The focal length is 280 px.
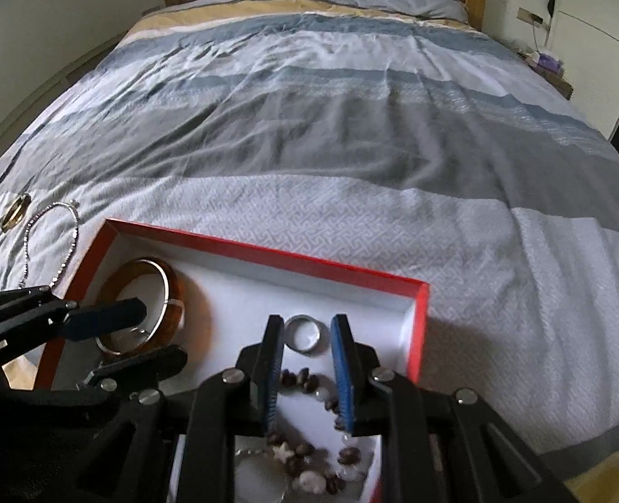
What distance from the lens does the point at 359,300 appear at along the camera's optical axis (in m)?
0.138

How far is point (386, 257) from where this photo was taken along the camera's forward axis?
15.9 centimetres

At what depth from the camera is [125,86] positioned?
0.436m

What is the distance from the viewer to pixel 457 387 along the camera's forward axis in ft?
0.383

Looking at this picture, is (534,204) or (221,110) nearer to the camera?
(534,204)

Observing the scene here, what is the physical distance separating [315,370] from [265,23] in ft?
3.036

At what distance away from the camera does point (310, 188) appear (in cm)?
19.3

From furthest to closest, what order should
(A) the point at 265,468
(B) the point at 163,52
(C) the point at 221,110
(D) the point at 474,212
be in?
(B) the point at 163,52 > (C) the point at 221,110 > (D) the point at 474,212 > (A) the point at 265,468

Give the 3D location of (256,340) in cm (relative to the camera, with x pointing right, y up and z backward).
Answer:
(-2.8, -4.8, -14.2)

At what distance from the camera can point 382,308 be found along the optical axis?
13.7 cm

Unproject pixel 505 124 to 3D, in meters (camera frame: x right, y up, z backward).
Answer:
(0.237, 0.153, -0.248)

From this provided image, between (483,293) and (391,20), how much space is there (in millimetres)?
962

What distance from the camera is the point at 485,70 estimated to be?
1.220 ft

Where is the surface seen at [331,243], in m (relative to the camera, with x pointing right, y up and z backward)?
(0.013, 0.005, -0.167)

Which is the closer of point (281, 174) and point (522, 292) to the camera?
point (522, 292)

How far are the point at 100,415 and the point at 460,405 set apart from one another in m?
0.124

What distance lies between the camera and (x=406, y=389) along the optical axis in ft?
0.231

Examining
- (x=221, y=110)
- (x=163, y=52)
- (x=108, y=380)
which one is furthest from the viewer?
(x=163, y=52)

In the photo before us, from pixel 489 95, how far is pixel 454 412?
425 millimetres

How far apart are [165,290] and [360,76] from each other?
35.0cm

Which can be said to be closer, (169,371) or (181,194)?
(169,371)

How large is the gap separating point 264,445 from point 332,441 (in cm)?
3.4

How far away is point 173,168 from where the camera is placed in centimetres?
23.0
